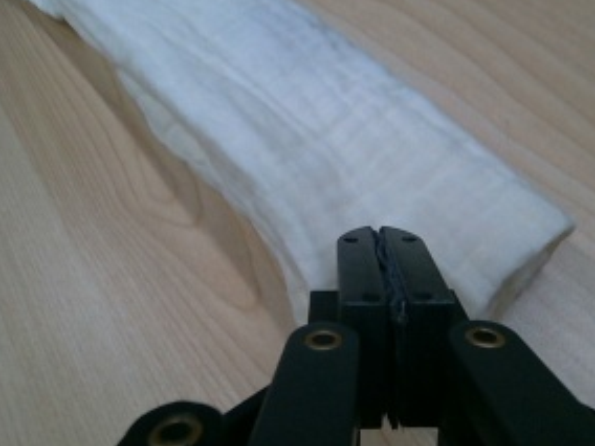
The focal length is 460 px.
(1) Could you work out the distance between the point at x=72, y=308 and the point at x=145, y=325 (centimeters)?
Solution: 2.5 centimeters
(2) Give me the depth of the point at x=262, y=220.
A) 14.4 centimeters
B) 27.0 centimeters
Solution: A
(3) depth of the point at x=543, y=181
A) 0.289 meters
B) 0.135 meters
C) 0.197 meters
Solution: B
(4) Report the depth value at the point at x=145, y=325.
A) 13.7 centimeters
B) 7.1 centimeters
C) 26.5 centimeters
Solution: A
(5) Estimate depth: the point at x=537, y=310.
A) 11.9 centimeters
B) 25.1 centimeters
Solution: A
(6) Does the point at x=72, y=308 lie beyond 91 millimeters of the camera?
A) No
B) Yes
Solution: B
